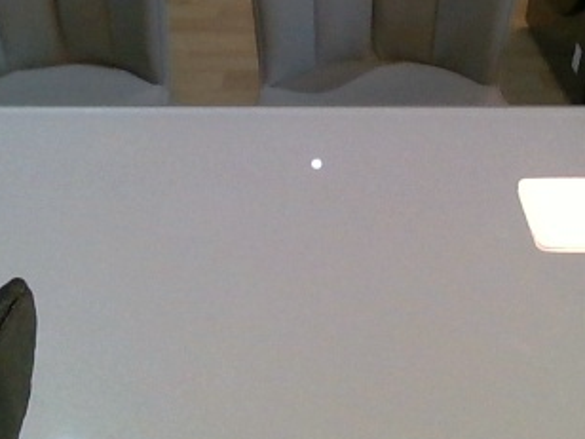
Operator: Straight-line distance, the spot at [111, 223] to the spot at [306, 92]? Report lengths in meters. A rough figure will do. Reply in plain English.
Robot: My estimate is 0.72 meters.
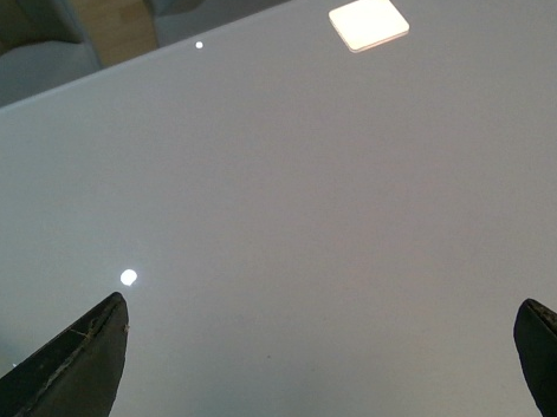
Operator: Straight-line distance, the spot at [337, 173] to the spot at [465, 24]? Report lengths in meters. A rough figure will do. Reply in plain English.
Robot: My estimate is 0.30 meters.
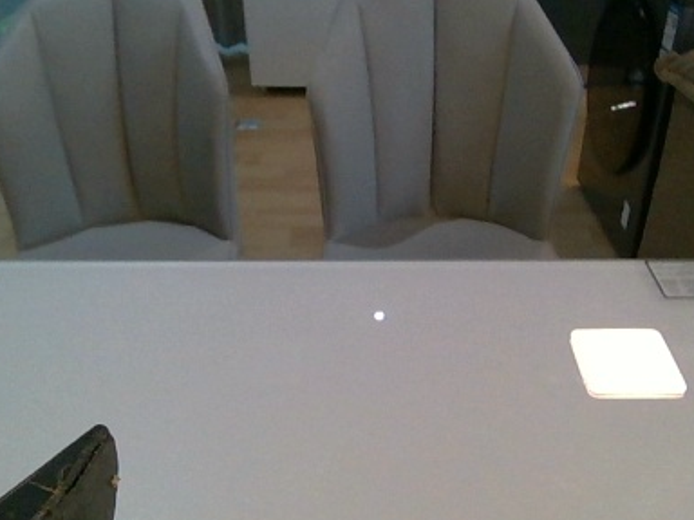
Operator: Straight-line distance, the spot at [360, 340] to the spot at [595, 497]? Report lengths in meters. A rough figure will do. Reply in plain English.
Robot: My estimate is 0.27 meters.
